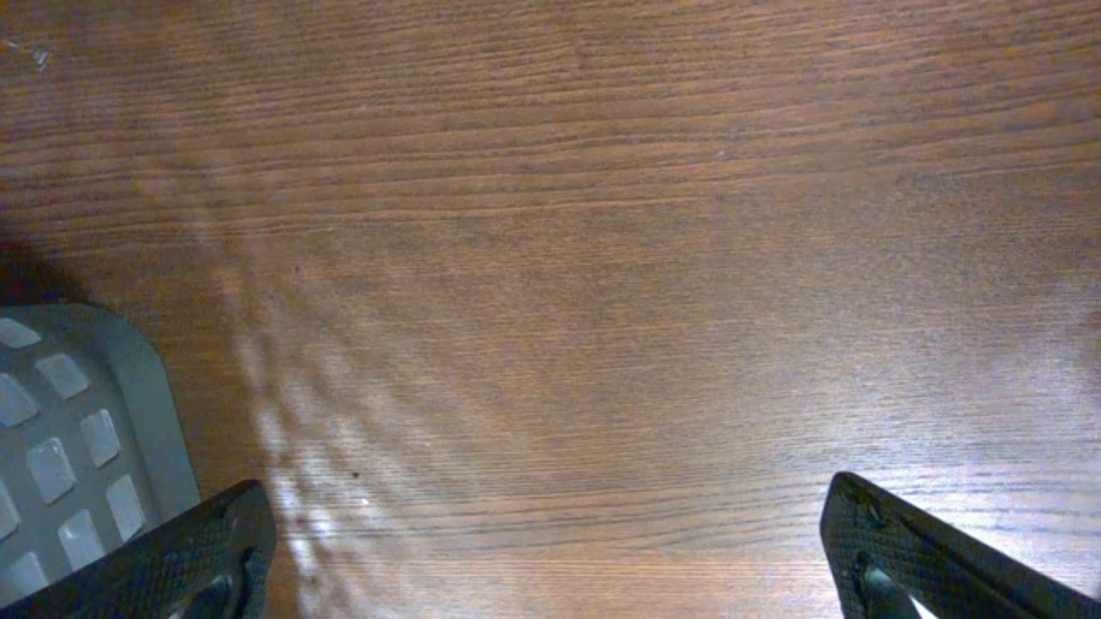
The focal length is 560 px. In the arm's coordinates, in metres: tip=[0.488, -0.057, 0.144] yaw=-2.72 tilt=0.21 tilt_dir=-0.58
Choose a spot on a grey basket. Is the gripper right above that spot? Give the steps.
Grey basket: pixel (97, 478)
Where the gripper would land: (591, 293)
Offset right in the picture: about -0.192 m
Offset up in the picture: about -0.069 m
Picture right, in the arm's axes = (cos(yaw), sin(yaw)) = (cos(-2.72), sin(-2.72)) = (-0.912, -0.409)
Picture up, in the arm's axes = (-sin(yaw), cos(yaw)) = (0.409, -0.912)
Move = offset right * picture right + offset up * picture up = -0.192 * (-0.912, -0.409) + (-0.069) * (0.409, -0.912) = (0.147, 0.141) m
Target = tip + move = (0.488, -0.057) + (0.147, 0.141) = (0.635, 0.084) m
Length of the move = sqrt(0.147^2 + 0.141^2) = 0.204 m
Lined up (within 0.02 m)? 0.204 >= 0.02, so no
